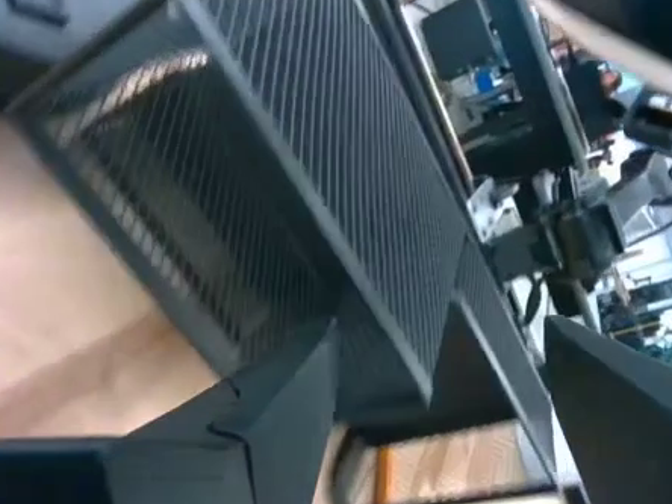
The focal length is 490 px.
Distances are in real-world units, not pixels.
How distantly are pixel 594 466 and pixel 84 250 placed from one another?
16.5cm

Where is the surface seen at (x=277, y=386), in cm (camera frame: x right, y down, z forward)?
(-0.8, 2.0, 7.3)

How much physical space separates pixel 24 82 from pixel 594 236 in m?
0.50

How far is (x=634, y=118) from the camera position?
0.35 metres

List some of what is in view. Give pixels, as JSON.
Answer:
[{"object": "black mesh box", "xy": [288, 173]}]

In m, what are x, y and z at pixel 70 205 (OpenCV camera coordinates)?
(-0.089, -0.016, 0.177)

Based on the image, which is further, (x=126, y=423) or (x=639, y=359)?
(x=126, y=423)

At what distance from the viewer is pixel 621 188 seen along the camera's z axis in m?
0.52

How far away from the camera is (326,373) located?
0.09 m

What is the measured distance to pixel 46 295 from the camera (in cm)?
16.1

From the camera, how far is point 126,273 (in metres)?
0.19

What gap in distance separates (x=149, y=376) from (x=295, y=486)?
0.12 metres

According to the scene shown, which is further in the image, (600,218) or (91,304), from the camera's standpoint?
(600,218)

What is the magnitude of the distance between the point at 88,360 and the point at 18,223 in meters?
0.05

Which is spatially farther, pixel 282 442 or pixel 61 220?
pixel 61 220

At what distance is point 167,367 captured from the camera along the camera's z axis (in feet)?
0.61

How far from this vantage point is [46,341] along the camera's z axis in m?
0.16

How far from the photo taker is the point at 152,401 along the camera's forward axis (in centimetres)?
17.7
